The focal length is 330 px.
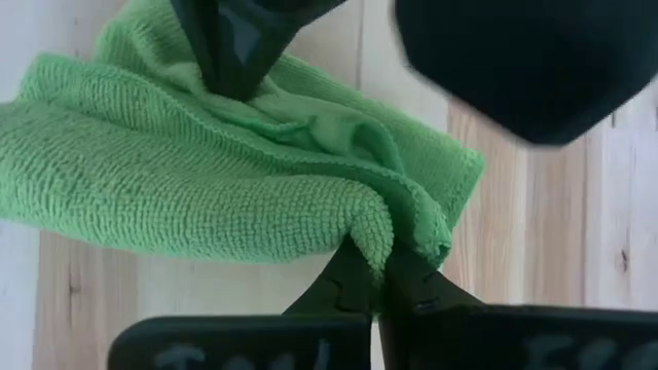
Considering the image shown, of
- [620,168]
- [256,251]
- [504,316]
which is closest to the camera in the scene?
[504,316]

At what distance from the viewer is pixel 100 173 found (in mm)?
112

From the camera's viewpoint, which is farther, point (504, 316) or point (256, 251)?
point (256, 251)

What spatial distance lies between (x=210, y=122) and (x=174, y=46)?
0.039m

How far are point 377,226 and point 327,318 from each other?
0.206ft

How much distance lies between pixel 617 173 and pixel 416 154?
129mm

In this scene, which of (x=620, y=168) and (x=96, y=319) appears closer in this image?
(x=96, y=319)

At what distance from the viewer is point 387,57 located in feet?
0.542

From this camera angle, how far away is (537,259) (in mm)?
172

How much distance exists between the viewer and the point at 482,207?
16.9 cm

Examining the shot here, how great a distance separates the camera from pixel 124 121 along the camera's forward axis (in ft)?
0.421

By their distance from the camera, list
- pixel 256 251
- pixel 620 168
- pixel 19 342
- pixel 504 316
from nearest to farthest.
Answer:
pixel 504 316 < pixel 256 251 < pixel 19 342 < pixel 620 168

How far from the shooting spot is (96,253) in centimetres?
14.2

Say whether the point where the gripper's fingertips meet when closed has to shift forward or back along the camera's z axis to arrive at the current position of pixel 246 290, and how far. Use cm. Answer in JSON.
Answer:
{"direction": "forward", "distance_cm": 4.2}

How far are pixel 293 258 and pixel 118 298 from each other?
0.088m

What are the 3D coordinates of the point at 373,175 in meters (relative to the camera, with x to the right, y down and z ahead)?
(0.015, -0.004, 0.118)

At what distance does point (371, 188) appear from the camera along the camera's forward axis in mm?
116

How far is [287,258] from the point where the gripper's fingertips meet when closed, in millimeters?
25

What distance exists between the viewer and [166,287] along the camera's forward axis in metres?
0.146

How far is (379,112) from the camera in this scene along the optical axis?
0.141 meters

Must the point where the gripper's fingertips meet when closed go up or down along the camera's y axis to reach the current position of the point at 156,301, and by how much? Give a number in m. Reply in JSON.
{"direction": "down", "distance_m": 0.032}

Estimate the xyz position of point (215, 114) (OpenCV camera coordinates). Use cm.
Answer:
(-4.6, -2.9, 13.5)

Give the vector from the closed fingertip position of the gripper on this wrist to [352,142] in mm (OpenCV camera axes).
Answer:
(-2, -36, 21)

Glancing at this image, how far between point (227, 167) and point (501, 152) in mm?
135

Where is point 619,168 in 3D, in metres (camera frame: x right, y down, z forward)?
(0.159, -0.010, 0.181)

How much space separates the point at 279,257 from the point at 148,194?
0.048 m
